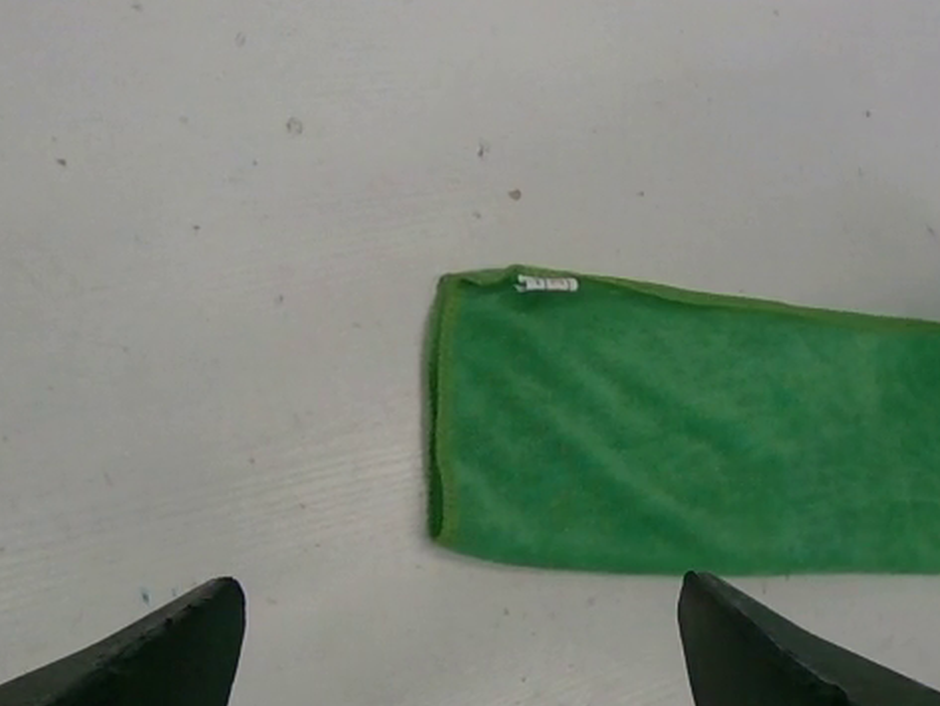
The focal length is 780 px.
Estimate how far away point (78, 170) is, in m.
0.318
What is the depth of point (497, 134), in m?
0.386
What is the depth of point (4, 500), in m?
0.291
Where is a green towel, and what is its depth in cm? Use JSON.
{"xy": [626, 426], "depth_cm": 37.7}
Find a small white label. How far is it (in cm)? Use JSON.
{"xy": [529, 283], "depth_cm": 36.9}
